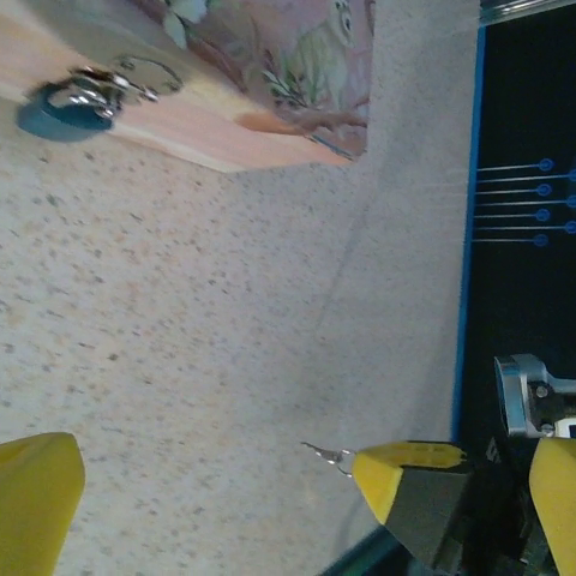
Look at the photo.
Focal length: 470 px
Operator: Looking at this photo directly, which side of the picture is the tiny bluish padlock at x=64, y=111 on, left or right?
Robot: left
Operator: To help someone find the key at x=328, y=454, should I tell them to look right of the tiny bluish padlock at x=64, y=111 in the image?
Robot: yes
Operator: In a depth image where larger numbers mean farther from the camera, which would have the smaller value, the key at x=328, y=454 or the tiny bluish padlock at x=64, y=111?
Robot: the tiny bluish padlock
